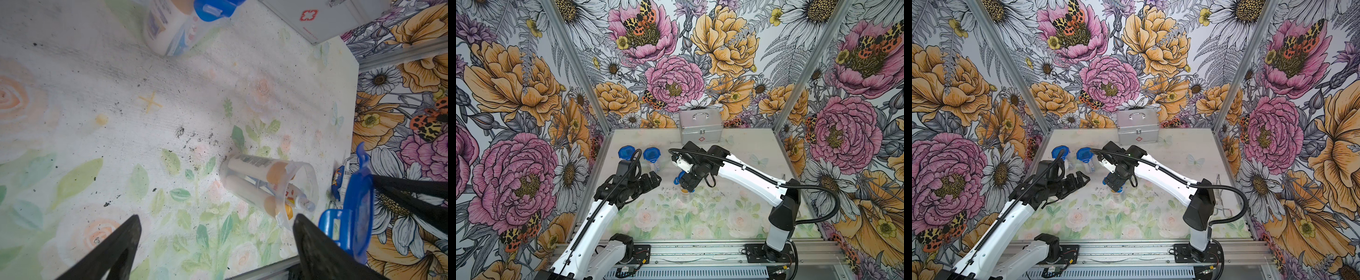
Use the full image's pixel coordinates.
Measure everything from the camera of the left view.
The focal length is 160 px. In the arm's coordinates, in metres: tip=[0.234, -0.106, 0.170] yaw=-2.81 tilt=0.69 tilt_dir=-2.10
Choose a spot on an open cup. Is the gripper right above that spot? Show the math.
Open cup: at (266, 184)
Spot straight below the gripper: (160, 168)
Offset right in the image ≈ 0.119 m
Offset up in the image ≈ -0.017 m
Image right, in the arm's axes = (cos(yaw), sin(yaw)) = (cos(-2.81), sin(-2.81)) = (-0.946, -0.326)
Image up, in the arm's axes = (-sin(yaw), cos(yaw)) = (0.326, -0.946)
Move = offset right × image right + offset up × image up = 0.119 × (-0.946, -0.326) + (-0.017) × (0.326, -0.946) = (-0.118, -0.023) m
Goal = tip + move = (0.234, -0.106) + (-0.118, -0.023) = (0.116, -0.129) m
Distance to move = √((-0.118)² + (-0.023)²) = 0.120 m
Lined up (within 0.02 m)? 0.120 ≥ 0.02, so no
